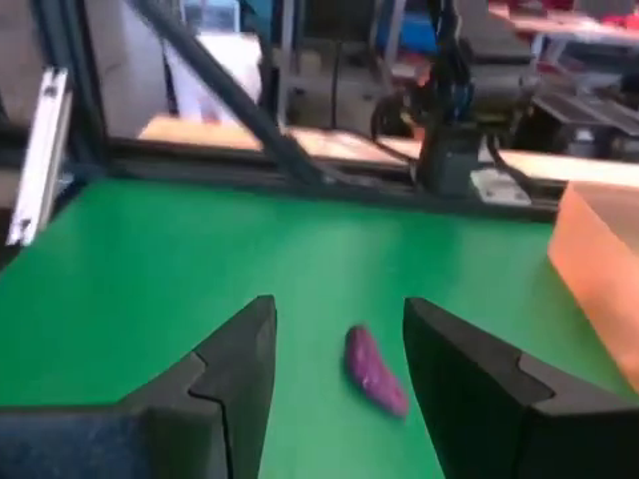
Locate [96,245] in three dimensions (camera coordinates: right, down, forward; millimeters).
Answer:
(-176, 5, 328)

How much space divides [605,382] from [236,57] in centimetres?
141.1

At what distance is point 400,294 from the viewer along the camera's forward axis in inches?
13.08

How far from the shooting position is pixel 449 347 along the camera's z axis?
7.9 centimetres

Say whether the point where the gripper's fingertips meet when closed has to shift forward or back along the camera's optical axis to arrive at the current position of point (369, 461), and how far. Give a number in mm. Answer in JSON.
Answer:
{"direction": "forward", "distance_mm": 113}

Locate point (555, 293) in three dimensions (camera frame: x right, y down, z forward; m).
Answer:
(0.194, 0.044, 0.358)

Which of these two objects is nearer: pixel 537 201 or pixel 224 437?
pixel 224 437

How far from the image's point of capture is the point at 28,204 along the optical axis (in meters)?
0.339

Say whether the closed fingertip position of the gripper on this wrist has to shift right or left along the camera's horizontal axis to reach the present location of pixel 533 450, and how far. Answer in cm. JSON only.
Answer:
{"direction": "right", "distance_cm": 2.3}

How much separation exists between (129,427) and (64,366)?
25.2 centimetres

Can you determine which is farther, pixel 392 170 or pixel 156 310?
pixel 392 170

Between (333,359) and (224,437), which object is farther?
(333,359)

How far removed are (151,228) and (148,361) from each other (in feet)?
0.458

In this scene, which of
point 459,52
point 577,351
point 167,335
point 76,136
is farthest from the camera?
point 76,136

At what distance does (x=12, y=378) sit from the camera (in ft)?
0.750

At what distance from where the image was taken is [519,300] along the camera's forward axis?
34.6cm

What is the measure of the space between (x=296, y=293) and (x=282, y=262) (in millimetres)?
36

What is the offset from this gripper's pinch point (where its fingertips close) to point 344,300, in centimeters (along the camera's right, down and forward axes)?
(1.3, 2.6, 20.9)

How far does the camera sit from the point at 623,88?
10.219 feet

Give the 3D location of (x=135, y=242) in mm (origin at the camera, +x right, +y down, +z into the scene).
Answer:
(-149, 3, 338)

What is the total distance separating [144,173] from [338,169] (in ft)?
0.666

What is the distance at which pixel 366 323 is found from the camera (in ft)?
0.989

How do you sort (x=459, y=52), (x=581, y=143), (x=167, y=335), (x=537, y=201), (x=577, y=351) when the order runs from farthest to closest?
(x=581, y=143)
(x=537, y=201)
(x=459, y=52)
(x=577, y=351)
(x=167, y=335)

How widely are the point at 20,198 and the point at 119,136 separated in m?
0.133

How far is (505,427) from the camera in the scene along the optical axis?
0.063 metres

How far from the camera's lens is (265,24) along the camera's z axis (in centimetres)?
180.0

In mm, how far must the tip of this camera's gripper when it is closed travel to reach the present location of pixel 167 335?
193
